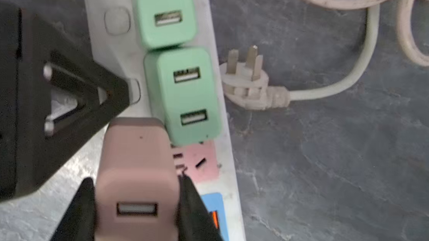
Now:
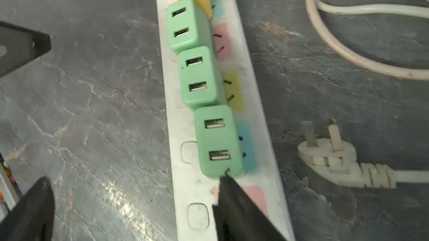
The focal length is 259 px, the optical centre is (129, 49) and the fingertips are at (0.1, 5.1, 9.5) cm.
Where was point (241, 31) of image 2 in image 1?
out of view
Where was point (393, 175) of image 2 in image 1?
[288, 97]
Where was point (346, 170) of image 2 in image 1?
[257, 97]
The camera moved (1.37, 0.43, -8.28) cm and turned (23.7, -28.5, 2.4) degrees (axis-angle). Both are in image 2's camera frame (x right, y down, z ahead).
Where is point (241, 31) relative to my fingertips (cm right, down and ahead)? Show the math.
In image 1: out of view, so can't triangulate
Depth by eye ≈ 23.0 cm
Right of the camera = (x - centre x) · depth / focal length = (241 - 129) · 23.0 / 259 = 9.9 cm
Down from the camera = (y - centre y) · depth / focal length = (31 - 49) · 23.0 / 259 = -1.6 cm
Offset = (right, down, depth) - fingertips = (9.9, -1.6, 23.0) - (0.1, 5.1, 9.5) = (9.8, -6.7, 13.5) cm
If I closed now, would that point be between the fingertips? no
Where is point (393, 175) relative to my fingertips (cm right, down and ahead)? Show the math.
In image 1: (288, 97)
Lens distortion: small
Without the rotation = (288, 97) rotated by (-23.7, 28.5, -2.4) degrees = (711, 317)
Parallax in x = 711 - 393 = 318 px
Pixels from centre = 711 - 129 = 582 px
Depth = (focal length · move right - pixels from centre · move ahead) / parallax = (259 · 1.37 - 582 · (-8.28)) / 318 = (354.83 - (-4818.96)) / 318 = 5173.79 / 318 = 16.3 cm
Right of the camera ≈ 16.7 cm
Down from the camera ≈ 7.5 cm
Offset = (right, down, depth) - fingertips = (16.7, 7.5, 16.3) - (0.1, 5.1, 9.5) = (16.6, 2.4, 6.8) cm
If I closed now, would that point be between the fingertips? no
